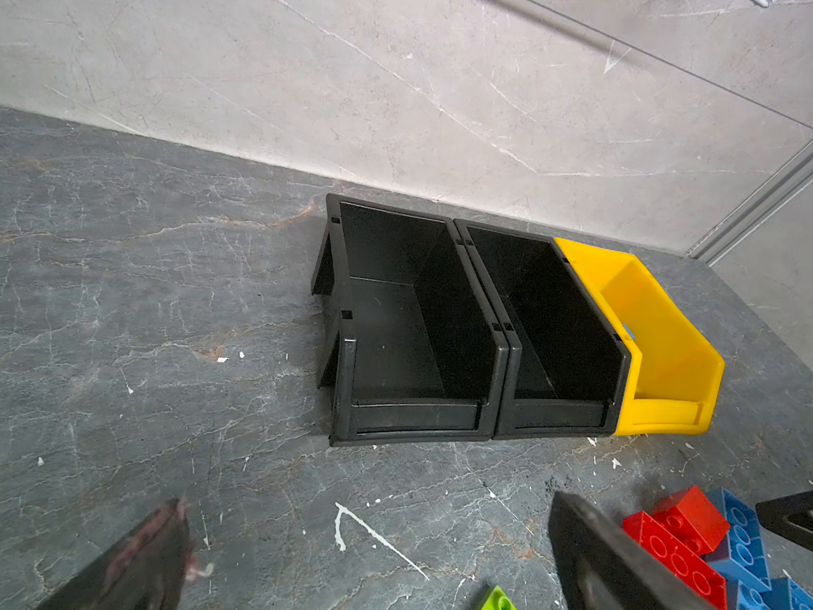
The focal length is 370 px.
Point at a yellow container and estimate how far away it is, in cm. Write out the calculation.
Position in the image: (678, 367)
Edge pixels: (625, 252), (681, 433)
Size in the image = √((681 − 625)² + (433 − 252)²) = 189 px
Actual size ≈ 18.5 cm
Distance from the camera = focal length × actual size / size in the image = 370 × 18.5 / 189 = 36.2 cm
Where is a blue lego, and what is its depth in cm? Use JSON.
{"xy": [737, 560], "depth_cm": 28.2}
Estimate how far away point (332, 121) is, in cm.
46.3
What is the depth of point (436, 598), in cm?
22.1
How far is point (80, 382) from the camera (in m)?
0.23
